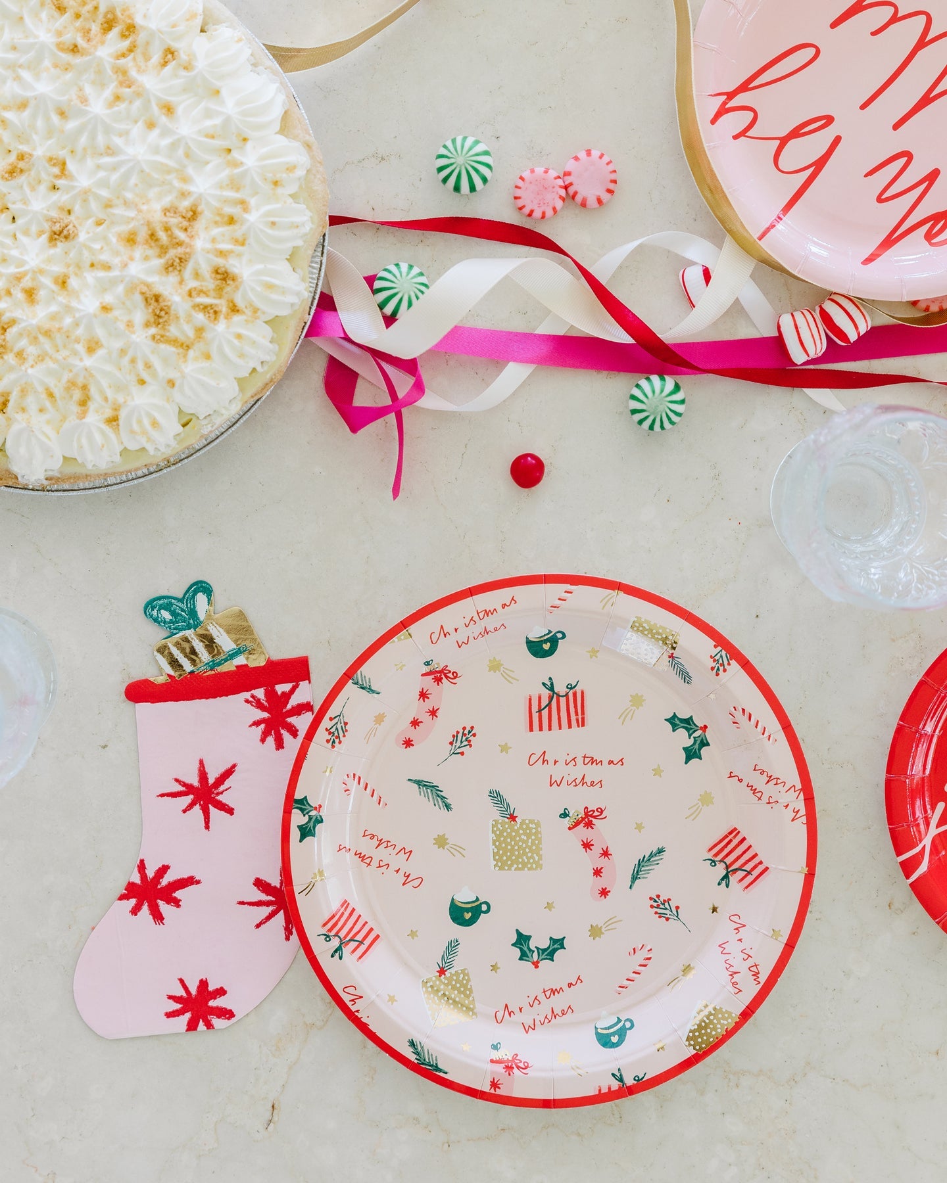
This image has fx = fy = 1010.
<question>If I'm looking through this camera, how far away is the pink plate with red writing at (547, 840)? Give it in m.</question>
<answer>0.443m</answer>
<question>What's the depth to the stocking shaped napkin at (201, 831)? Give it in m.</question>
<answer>0.447m</answer>
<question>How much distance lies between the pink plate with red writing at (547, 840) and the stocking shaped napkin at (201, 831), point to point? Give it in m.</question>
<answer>0.152m</answer>
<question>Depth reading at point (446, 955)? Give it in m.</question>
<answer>0.442m</answer>
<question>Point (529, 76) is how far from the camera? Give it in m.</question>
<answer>0.433m</answer>
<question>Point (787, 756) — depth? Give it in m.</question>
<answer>0.414m</answer>
